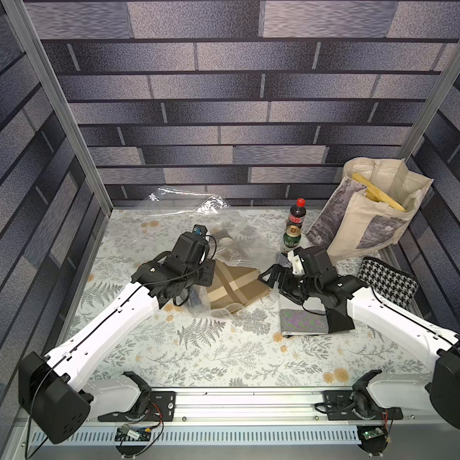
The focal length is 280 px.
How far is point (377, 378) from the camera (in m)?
0.648
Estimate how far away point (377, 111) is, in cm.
94.5
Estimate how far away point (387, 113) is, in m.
0.949
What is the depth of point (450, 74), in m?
0.819
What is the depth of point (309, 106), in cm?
93.5
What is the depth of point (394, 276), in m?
0.966
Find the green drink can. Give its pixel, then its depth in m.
(292, 235), 1.005 m
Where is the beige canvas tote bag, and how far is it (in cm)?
(377, 198), 92.1 cm
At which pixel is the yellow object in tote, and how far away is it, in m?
(370, 191), 0.933 m
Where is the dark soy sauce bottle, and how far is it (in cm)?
(297, 216), 108.1 cm
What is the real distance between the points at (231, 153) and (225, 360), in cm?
72.9
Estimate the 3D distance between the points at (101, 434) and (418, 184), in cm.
120.8
